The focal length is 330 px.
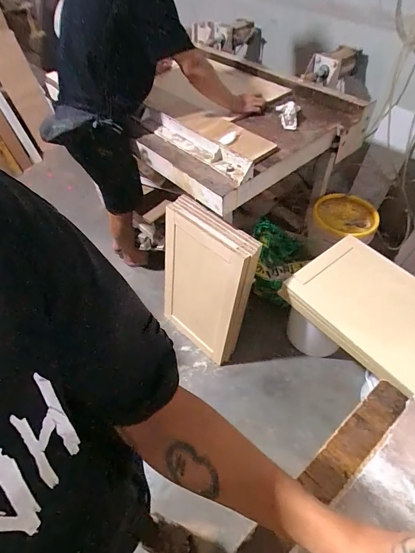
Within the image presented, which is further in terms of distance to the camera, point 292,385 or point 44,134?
point 292,385

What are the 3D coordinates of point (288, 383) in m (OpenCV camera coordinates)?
(0.358, 0.471, 1.468)

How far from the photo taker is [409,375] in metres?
1.070

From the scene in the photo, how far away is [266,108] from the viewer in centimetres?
125.2

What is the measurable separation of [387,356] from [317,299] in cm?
28.4

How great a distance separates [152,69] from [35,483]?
1.276 m

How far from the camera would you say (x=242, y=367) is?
5.103 feet

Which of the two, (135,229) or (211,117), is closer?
(211,117)

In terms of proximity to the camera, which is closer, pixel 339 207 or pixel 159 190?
pixel 339 207

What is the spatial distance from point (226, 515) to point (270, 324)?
2.633 feet

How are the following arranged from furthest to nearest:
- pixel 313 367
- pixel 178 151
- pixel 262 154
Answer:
pixel 313 367, pixel 178 151, pixel 262 154

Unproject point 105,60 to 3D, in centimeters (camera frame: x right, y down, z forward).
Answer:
(-38.2, -80.9, 124.8)

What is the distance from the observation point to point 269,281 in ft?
5.125

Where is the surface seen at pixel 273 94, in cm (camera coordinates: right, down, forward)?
(26.7, -73.6, 134.7)

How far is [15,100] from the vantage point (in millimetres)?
2217

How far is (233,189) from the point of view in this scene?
3.504 feet

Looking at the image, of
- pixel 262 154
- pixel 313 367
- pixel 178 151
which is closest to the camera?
pixel 262 154

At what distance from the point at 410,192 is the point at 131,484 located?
1.716 meters

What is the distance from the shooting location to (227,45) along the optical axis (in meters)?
1.649

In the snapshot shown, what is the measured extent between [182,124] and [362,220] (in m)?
0.895

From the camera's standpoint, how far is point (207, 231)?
1166 mm

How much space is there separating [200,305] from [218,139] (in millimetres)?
656

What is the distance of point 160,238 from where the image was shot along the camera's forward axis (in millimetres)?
1816
